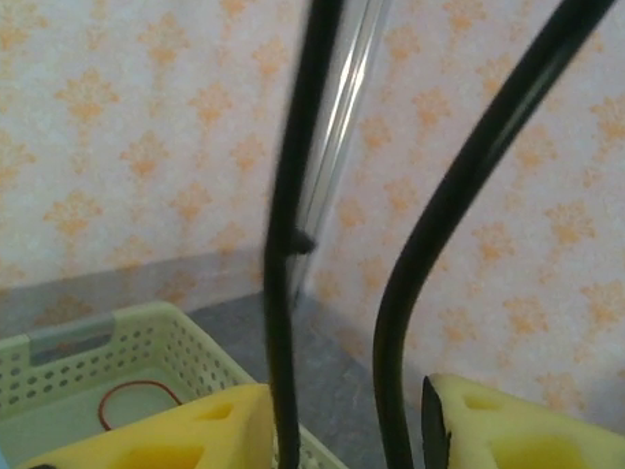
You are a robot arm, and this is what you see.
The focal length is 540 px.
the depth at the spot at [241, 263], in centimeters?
~78.2 centimeters
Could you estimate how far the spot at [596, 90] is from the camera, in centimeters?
~54.1 centimeters
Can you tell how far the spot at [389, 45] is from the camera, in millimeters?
~702 millimeters
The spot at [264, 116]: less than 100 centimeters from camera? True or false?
true
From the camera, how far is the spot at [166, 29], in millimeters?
~533 millimeters
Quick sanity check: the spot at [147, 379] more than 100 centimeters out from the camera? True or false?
false
